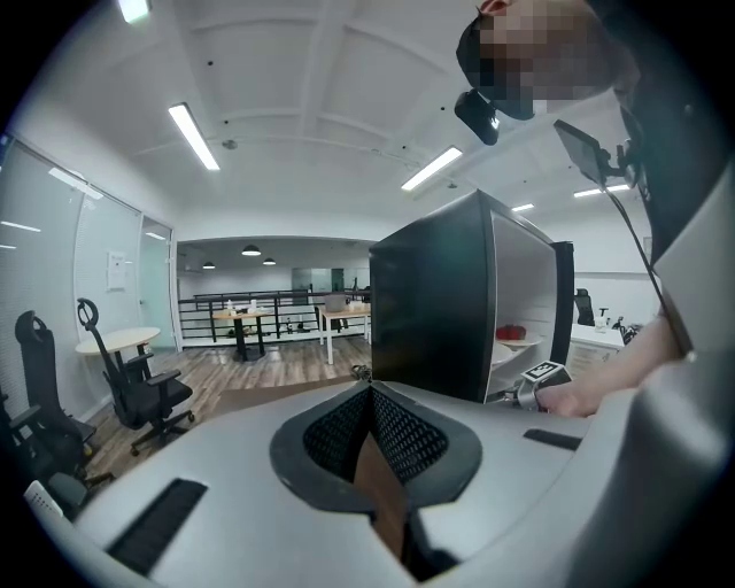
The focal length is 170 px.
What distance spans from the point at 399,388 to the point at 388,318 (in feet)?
1.008

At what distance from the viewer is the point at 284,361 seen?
2461 millimetres

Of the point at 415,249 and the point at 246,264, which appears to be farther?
the point at 246,264

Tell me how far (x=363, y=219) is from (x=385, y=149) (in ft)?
4.880

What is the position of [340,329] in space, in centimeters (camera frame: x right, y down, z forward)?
(-60.0, 73.3, 387.8)

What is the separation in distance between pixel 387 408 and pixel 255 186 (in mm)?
3956

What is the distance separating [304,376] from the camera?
204.3 cm

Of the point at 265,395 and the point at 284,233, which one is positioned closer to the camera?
the point at 265,395

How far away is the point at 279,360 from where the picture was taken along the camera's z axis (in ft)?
8.171

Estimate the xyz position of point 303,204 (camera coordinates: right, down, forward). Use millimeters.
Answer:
(-1254, -1828, 3105)

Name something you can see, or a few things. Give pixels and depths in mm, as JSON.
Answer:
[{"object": "fridge", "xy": [436, 310], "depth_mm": 257}]

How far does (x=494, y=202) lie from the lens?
0.609ft

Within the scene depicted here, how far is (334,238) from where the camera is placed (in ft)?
11.387

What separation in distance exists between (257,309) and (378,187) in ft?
11.571

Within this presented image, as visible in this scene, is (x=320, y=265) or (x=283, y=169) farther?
(x=320, y=265)

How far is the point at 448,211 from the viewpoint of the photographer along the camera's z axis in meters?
0.218

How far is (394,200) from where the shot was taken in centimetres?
380.7

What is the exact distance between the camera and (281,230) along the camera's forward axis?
9.980 feet
